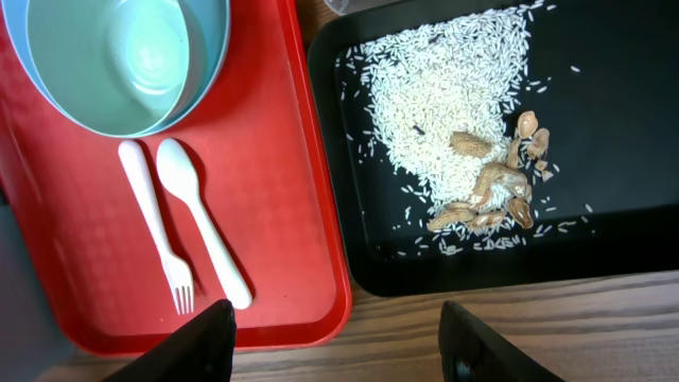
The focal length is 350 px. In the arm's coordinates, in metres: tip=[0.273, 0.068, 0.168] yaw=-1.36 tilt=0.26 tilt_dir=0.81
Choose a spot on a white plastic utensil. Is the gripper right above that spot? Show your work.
White plastic utensil: pixel (177, 175)
Going straight down, the gripper lands at: (371, 188)
Offset right in the picture ~ -0.158 m
Offset up in the picture ~ 0.005 m
Picture right, in the arm's axes = (cos(yaw), sin(yaw)) = (cos(-1.36), sin(-1.36)) = (0.209, -0.978)
Picture up, in the arm's axes = (-sin(yaw), cos(yaw)) = (0.978, 0.209)
Move = offset right * picture right + offset up * picture up = -0.158 * (0.209, -0.978) + 0.005 * (0.978, 0.209) = (-0.028, 0.156) m
Goal = tip + move = (0.273, 0.068) + (-0.028, 0.156) = (0.245, 0.224) m
Length of the move = sqrt((-0.028)**2 + 0.156**2) = 0.158 m
Lined up (within 0.02 m)? 0.158 >= 0.02, so no
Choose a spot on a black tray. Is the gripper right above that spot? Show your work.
Black tray: pixel (605, 107)
Going straight down, the gripper lands at: (371, 188)
Offset right in the picture ~ 0.152 m
Offset up in the picture ~ 0.060 m
Picture right, in the arm's axes = (cos(yaw), sin(yaw)) = (cos(-1.36), sin(-1.36)) = (0.209, -0.978)
Picture up, in the arm's axes = (-sin(yaw), cos(yaw)) = (0.978, 0.209)
Move = offset right * picture right + offset up * picture up = 0.152 * (0.209, -0.978) + 0.060 * (0.978, 0.209) = (0.090, -0.136) m
Goal = tip + move = (0.273, 0.068) + (0.090, -0.136) = (0.363, -0.068) m
Length of the move = sqrt(0.090**2 + (-0.136)**2) = 0.163 m
Lined up (within 0.02 m)? 0.163 >= 0.02, so no
